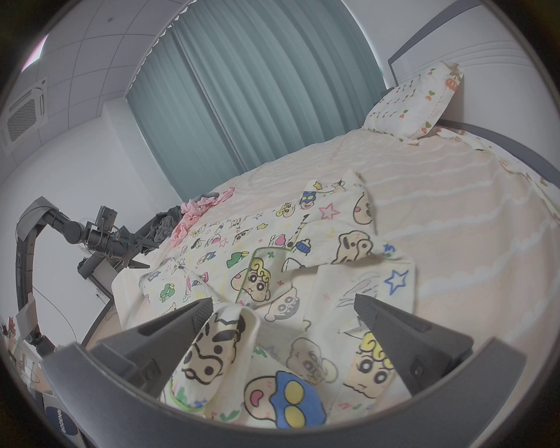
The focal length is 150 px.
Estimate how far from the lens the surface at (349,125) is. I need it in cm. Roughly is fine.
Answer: ~121cm.
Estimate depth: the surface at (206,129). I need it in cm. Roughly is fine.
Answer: ~156cm.
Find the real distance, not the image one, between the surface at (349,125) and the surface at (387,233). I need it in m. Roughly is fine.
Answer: ~1.52m.
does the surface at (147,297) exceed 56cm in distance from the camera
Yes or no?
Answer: No.
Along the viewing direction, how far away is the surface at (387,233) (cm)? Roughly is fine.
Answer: ~16cm.
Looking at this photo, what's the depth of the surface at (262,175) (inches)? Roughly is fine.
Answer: ~35in.
